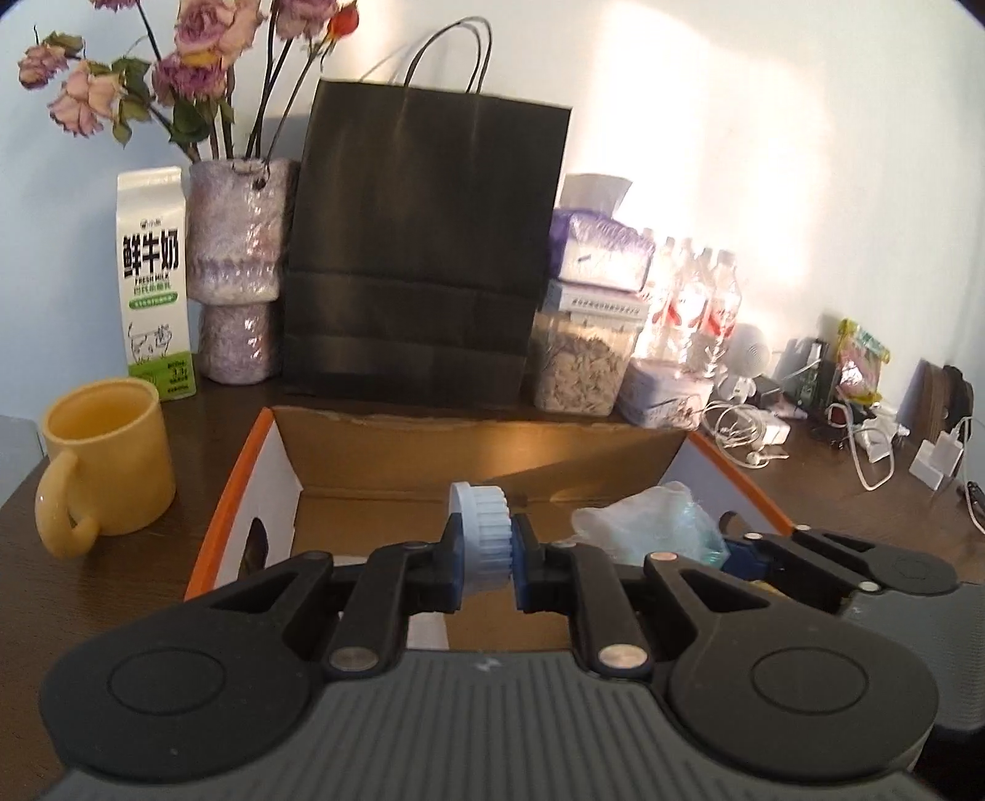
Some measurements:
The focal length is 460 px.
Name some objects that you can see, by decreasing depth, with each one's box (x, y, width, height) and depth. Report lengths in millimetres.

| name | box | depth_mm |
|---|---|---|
| clear plastic bottle | [689, 250, 53, 128] | 571 |
| clear plastic bottle | [656, 239, 56, 126] | 564 |
| clear plastic bottle | [633, 237, 43, 121] | 550 |
| white charging cable | [701, 400, 79, 69] | 544 |
| clear plastic container | [534, 312, 106, 105] | 490 |
| black paper bag | [284, 81, 285, 325] | 434 |
| purple tissue pack | [550, 209, 106, 84] | 419 |
| flower vase | [186, 160, 112, 224] | 363 |
| open cardboard box | [186, 407, 606, 243] | 308 |
| milk carton | [117, 167, 79, 233] | 307 |

